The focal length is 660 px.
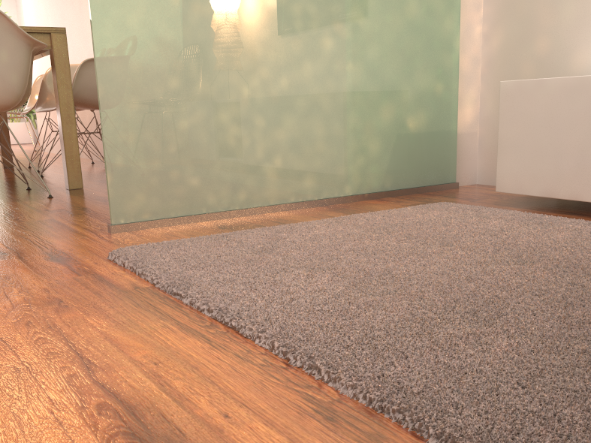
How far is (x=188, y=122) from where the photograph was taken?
2.28 metres

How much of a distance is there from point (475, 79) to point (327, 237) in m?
1.53

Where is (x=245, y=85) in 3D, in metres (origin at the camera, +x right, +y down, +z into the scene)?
(-0.17, -0.48, 2.38)

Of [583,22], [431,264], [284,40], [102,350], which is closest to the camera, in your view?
[102,350]

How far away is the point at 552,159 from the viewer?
7.38ft

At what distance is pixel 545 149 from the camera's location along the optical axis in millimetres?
2268

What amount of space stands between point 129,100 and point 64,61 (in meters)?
1.47

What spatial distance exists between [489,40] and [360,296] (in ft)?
6.80

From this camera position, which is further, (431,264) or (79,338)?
(431,264)

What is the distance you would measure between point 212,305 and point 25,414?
18.2 inches

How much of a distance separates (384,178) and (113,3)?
125 centimetres

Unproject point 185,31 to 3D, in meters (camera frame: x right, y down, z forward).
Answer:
(-0.36, -0.62, 2.23)

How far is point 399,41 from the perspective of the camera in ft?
8.93

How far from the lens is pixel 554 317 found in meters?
1.12

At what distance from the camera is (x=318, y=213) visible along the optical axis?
95.8 inches

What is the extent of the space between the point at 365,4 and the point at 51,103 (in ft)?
7.95

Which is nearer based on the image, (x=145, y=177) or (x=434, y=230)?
(x=434, y=230)

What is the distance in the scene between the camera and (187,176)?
2295 millimetres

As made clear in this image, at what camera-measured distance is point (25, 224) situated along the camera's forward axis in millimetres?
2407

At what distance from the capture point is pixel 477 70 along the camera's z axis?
3038 mm

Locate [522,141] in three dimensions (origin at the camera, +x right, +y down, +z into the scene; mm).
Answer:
(785, -275, 2345)

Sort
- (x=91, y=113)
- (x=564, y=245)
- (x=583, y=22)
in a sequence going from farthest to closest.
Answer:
(x=91, y=113), (x=583, y=22), (x=564, y=245)

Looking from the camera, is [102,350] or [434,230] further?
[434,230]
